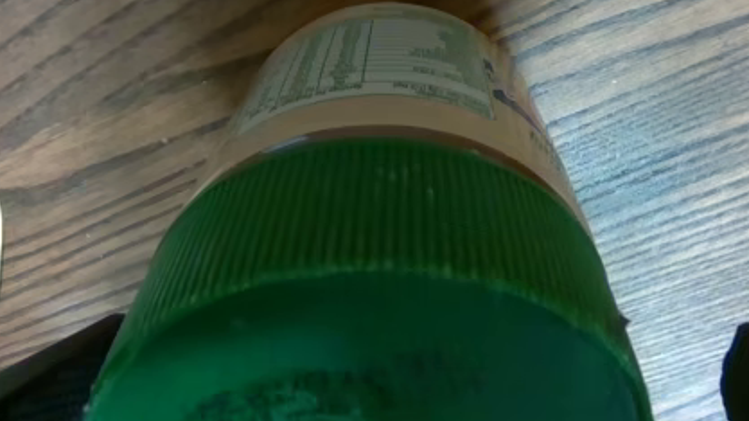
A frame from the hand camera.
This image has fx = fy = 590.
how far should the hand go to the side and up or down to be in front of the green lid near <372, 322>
0.6 centimeters left, then 2.6 centimeters up

